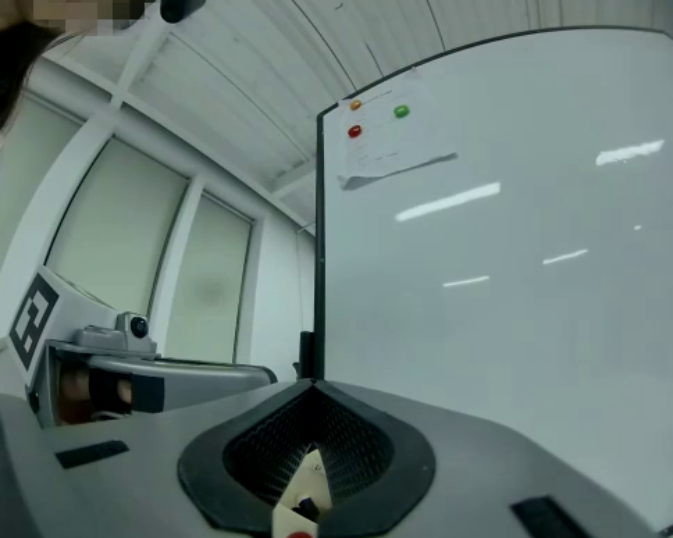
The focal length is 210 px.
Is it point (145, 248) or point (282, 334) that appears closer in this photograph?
point (145, 248)

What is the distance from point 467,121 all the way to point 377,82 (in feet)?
0.956

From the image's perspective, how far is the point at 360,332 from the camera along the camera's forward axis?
0.864 ft

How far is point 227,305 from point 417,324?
1.955 metres

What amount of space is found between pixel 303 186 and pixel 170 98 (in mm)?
1457

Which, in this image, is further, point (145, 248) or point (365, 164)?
point (145, 248)

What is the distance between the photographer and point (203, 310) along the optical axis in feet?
5.215

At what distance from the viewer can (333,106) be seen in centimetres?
48.8

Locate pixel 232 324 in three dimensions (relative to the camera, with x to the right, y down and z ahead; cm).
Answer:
(-98.3, 53.5, 182.0)

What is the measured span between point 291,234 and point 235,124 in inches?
53.66

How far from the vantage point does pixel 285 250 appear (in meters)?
2.382

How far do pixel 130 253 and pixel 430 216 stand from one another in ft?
5.998

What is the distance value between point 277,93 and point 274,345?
2216 millimetres

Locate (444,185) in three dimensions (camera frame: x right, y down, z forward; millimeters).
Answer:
(146, -112, 261)

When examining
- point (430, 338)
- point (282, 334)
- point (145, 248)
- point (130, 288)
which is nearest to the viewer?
point (430, 338)

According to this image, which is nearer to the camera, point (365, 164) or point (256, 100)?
point (365, 164)

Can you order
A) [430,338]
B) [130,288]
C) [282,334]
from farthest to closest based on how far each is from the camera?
[282,334] > [130,288] > [430,338]

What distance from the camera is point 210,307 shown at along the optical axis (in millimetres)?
1650

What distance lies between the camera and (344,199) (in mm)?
349

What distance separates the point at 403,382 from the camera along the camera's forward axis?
0.216m

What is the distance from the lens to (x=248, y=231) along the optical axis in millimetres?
2171

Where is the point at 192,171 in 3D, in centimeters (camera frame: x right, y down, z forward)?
(-126.9, -89.0, 153.3)

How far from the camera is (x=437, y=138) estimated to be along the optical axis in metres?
0.287
